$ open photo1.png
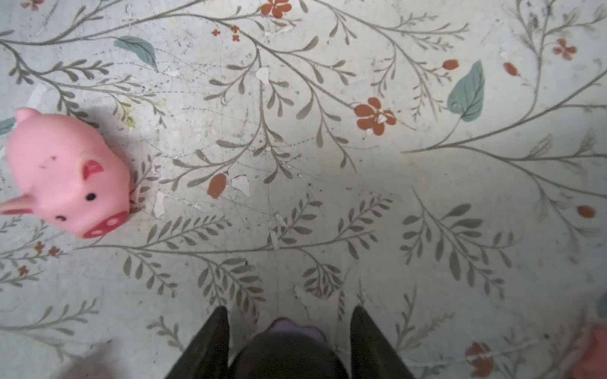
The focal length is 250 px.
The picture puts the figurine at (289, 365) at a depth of 6.9 cm.
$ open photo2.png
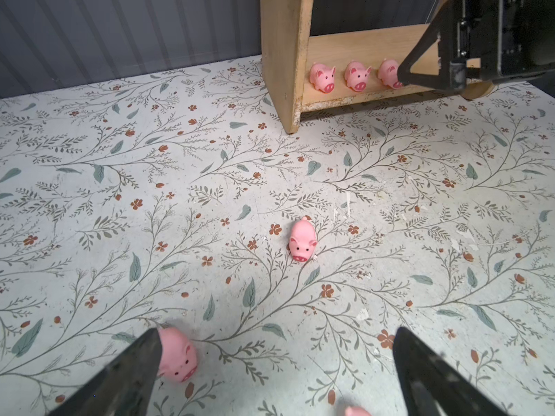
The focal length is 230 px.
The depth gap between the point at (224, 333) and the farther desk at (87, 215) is 7.1 cm.
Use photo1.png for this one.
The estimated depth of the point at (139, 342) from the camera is 9.9 cm.
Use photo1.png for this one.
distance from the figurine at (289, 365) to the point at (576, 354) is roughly 12.3 cm
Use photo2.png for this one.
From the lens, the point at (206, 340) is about 24.1 cm away.
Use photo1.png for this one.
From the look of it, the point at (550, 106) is 12.9 cm from the camera.
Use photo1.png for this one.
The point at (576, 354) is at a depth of 11.1 cm.
